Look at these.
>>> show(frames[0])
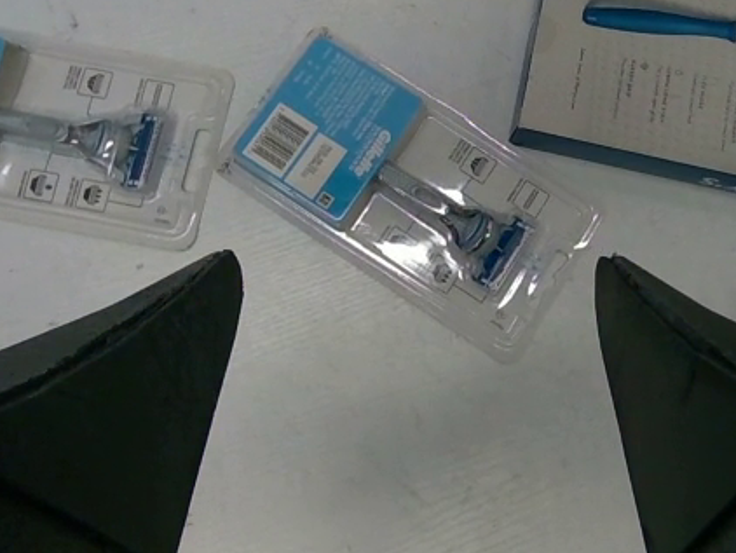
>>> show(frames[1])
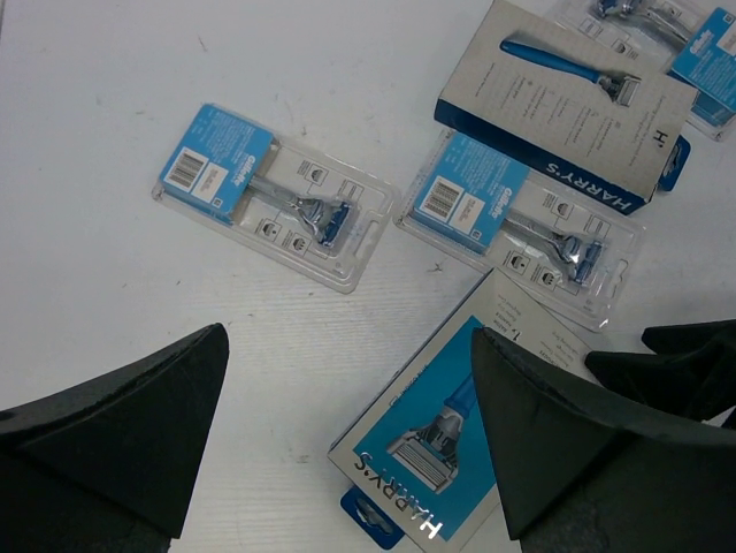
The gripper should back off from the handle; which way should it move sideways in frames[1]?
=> Left
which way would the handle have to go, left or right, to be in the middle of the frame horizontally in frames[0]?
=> Left
